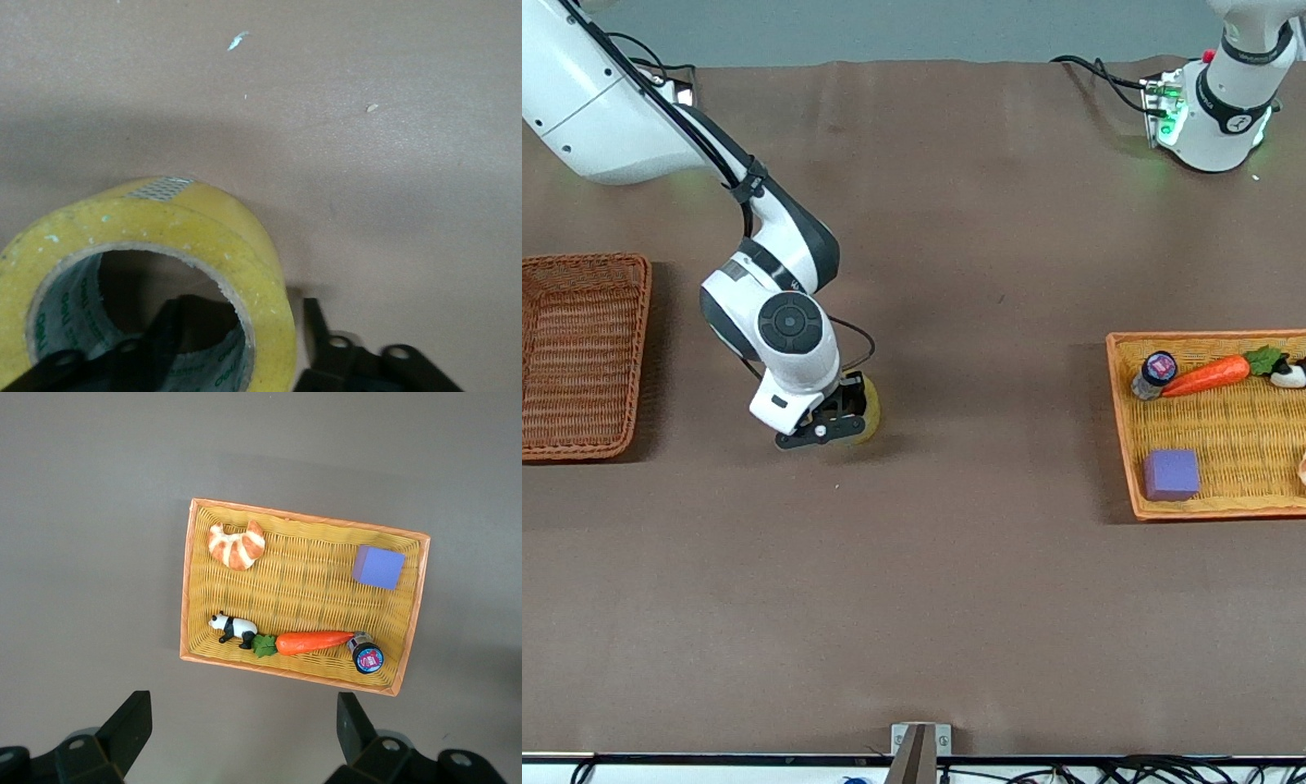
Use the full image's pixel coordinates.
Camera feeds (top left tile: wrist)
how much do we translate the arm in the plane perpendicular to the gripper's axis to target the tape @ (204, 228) 0.8 cm left, 5.7 cm up
